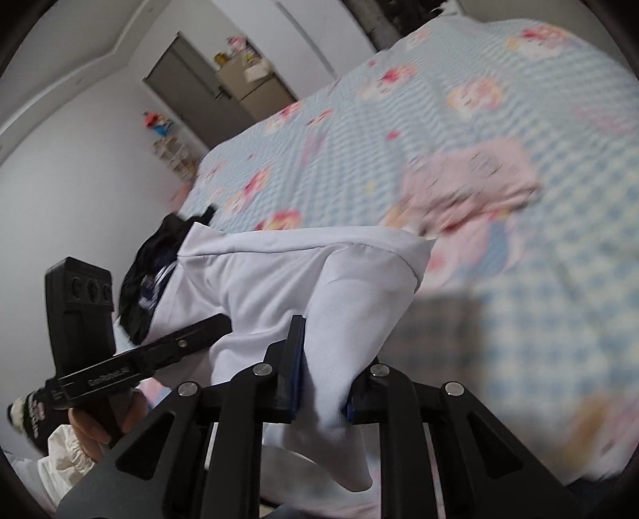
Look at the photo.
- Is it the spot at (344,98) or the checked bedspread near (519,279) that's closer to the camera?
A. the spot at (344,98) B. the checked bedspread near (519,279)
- B. the checked bedspread near (519,279)
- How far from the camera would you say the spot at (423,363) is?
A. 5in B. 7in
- B. 7in
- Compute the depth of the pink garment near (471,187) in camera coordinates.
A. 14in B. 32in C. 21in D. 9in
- D. 9in
